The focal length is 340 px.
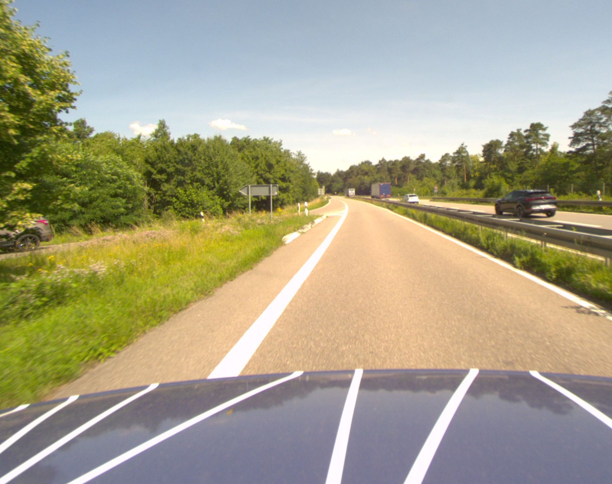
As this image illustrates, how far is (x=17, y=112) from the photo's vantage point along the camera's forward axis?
20.6ft

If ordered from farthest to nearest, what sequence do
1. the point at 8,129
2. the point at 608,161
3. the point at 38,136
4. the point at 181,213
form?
1. the point at 608,161
2. the point at 181,213
3. the point at 38,136
4. the point at 8,129

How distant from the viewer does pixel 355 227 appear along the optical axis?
1716cm

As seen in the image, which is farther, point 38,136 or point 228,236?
point 228,236

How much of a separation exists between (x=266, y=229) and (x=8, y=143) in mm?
9706

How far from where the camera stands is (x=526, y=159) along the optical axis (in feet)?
226

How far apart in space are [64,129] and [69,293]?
144 inches

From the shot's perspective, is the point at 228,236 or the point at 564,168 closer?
the point at 228,236

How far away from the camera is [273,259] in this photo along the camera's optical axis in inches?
382

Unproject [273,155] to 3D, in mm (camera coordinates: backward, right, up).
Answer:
(-53392, -4706, 13599)

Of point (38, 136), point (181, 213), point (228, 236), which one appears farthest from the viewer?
point (181, 213)

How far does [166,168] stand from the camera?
122 feet

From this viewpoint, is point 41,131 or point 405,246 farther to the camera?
point 405,246

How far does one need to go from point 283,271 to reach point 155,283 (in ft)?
8.31

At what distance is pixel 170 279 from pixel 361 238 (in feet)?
24.0

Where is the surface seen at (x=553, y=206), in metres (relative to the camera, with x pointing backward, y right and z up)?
(-13.73, 11.20, 1.53)

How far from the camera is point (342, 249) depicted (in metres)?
10.9

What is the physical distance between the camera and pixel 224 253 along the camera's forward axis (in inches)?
434

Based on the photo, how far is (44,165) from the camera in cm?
664

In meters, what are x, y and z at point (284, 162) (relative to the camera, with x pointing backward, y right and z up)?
(-47.31, -2.71, 11.00)

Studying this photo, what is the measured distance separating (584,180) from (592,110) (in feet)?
52.9

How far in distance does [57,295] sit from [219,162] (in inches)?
1273

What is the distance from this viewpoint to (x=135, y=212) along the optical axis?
28285 mm
